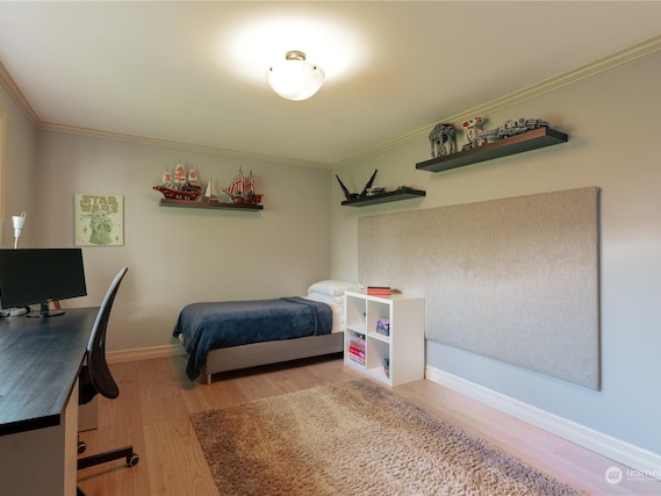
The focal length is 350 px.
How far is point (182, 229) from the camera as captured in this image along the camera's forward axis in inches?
151

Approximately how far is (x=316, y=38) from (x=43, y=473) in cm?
219

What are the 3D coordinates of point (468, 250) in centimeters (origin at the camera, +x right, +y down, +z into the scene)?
(112, 2, 292)

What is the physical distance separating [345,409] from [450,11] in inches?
99.6

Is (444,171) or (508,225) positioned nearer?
(508,225)

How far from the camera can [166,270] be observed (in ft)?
12.2

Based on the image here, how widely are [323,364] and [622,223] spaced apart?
2.70 metres

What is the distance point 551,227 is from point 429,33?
1.46 m

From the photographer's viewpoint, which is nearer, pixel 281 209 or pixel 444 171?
pixel 444 171

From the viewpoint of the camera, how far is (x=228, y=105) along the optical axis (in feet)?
9.16

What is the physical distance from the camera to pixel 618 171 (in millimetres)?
2127

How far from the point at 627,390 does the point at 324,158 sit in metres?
3.55

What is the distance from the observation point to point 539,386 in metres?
2.47

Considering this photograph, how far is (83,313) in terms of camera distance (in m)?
2.60

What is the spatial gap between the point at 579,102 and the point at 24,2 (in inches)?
123

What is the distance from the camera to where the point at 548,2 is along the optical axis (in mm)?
1681

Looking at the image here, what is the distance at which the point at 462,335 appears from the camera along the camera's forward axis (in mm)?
2943

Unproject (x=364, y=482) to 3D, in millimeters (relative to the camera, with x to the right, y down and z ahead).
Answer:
(168, 1189, 1794)

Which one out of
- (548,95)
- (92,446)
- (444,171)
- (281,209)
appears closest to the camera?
(92,446)

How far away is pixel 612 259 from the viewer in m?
2.14

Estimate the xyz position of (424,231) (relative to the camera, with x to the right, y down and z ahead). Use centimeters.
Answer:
(87, -15, 332)

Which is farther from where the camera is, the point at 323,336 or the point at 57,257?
the point at 323,336

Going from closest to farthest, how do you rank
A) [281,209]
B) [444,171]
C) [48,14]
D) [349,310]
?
[48,14] → [444,171] → [349,310] → [281,209]
